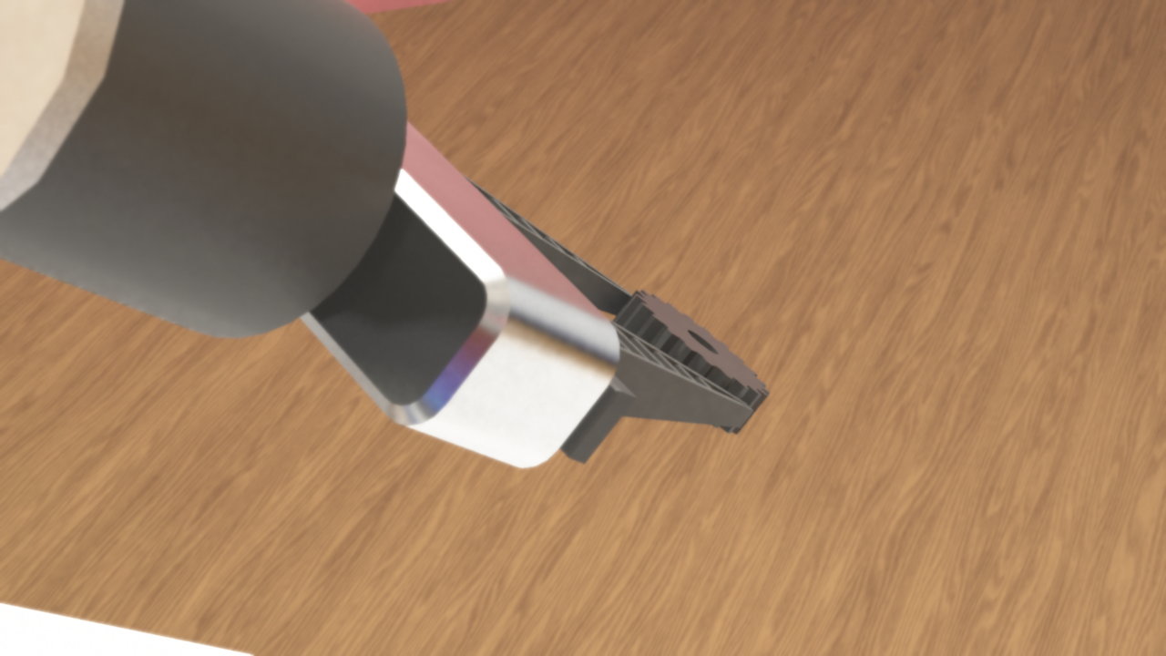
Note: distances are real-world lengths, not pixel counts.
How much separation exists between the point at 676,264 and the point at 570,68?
23.40 inches

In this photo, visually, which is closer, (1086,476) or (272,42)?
(272,42)

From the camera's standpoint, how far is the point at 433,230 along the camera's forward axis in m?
0.413

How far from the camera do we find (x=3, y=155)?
33.6cm

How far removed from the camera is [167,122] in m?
0.375

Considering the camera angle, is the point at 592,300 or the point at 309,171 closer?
the point at 309,171

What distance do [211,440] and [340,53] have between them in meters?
2.211

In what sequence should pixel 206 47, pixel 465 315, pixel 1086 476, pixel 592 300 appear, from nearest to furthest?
pixel 206 47 → pixel 465 315 → pixel 592 300 → pixel 1086 476

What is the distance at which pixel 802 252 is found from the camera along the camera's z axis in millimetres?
2948

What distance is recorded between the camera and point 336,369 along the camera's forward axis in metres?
2.714

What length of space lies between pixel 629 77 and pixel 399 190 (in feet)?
9.857

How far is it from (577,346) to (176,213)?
0.072 m

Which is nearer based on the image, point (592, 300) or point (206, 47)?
point (206, 47)

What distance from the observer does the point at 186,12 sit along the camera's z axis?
1.233 feet

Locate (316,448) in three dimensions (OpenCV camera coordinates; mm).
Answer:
(-268, 121, 2571)

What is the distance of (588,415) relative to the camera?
0.433m

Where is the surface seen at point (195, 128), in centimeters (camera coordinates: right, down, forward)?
(-5.8, -3.0, 37.9)

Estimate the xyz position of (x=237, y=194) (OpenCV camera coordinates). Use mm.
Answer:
(-53, -20, 391)

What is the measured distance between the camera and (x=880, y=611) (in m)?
2.313

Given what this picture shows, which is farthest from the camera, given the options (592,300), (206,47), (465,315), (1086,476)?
(1086,476)

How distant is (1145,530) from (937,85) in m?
1.082

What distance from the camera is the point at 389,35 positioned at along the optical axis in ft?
11.635

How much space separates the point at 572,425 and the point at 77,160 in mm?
102
